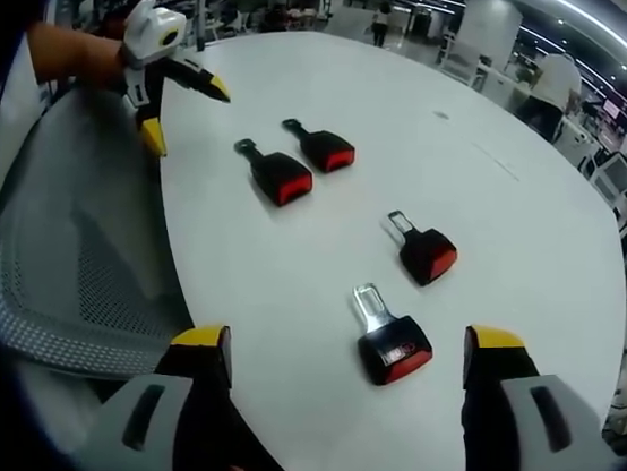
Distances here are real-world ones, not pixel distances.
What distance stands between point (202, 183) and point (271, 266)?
0.529ft

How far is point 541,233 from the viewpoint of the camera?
0.300m

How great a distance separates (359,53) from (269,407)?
1.146 m

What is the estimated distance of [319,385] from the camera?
0.545 ft

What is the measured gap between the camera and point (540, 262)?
25.6 centimetres

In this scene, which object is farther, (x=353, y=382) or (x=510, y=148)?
(x=510, y=148)

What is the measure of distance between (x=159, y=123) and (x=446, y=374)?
16.09 inches

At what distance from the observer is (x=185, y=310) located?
0.195m

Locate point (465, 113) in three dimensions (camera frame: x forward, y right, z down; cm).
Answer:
(56.9, 46.9, -38.4)

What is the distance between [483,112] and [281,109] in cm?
73.7

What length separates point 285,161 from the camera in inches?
11.09

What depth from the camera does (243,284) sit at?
21.6 centimetres

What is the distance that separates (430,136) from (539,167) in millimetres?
473

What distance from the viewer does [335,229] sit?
10.44 inches

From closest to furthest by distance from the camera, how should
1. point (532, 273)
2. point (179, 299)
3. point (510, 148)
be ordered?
point (179, 299), point (532, 273), point (510, 148)

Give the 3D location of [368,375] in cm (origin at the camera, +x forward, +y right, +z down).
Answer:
(17.2, 4.3, 11.7)

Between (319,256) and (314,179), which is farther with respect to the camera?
(314,179)

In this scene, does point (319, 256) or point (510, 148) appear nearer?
point (319, 256)

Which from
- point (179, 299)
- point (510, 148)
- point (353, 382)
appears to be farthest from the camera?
point (510, 148)

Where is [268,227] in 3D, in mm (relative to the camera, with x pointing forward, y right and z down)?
(260, -49, -9)

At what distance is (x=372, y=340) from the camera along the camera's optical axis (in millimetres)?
172

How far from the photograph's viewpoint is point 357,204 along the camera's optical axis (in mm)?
291

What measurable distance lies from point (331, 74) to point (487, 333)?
2.362 ft
